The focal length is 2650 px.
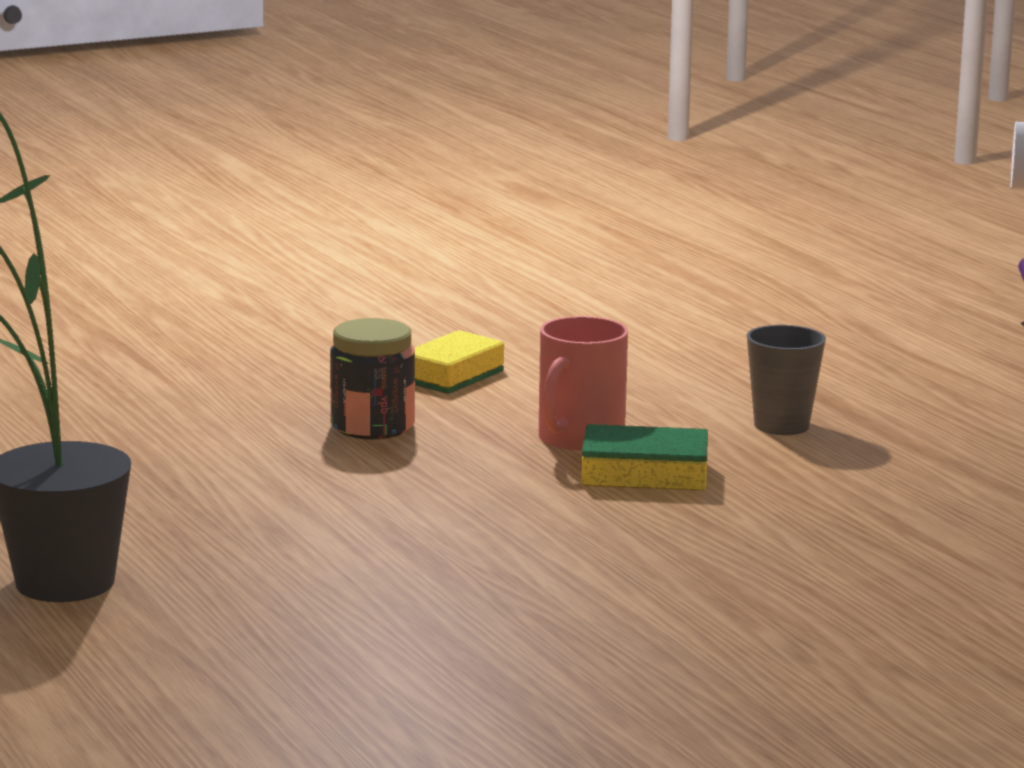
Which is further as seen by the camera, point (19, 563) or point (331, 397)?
point (331, 397)

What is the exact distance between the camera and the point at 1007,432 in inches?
97.05

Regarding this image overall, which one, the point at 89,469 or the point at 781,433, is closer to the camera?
the point at 89,469

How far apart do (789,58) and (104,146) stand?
1123mm

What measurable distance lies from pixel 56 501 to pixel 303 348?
2.200 ft

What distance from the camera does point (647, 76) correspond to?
3881 mm

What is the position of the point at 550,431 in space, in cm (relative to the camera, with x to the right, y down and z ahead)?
(3.5, 4.3, 241.2)

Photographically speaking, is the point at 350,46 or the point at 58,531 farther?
the point at 350,46

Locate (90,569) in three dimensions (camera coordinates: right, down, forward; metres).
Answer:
(-0.328, 0.144, 2.065)

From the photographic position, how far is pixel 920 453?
240.9 centimetres

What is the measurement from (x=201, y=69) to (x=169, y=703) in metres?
2.108

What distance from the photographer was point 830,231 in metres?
3.106

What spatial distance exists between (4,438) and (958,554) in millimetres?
865

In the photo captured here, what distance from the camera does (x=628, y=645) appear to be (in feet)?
6.589

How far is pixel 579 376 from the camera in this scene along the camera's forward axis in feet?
7.813

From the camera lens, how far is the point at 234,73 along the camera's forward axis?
386.2 centimetres

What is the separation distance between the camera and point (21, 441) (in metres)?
2.406
